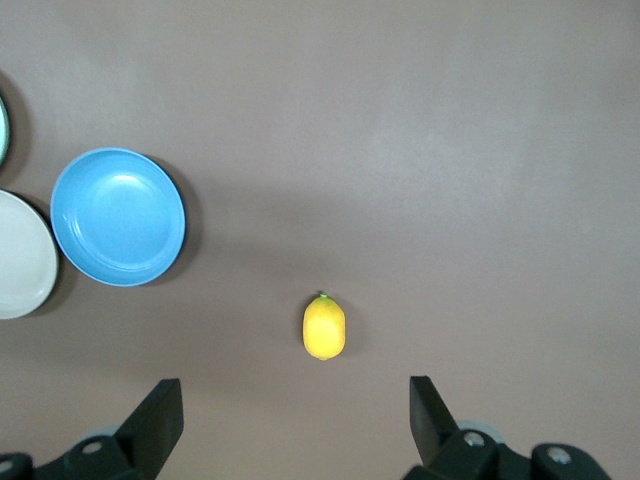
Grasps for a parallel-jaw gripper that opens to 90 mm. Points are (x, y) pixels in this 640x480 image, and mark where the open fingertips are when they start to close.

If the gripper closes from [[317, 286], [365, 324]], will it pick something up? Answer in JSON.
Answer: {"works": false, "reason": "slips"}

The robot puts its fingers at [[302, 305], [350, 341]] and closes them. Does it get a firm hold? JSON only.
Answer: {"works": true}

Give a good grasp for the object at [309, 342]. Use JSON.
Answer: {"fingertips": [[296, 326], [352, 327]]}

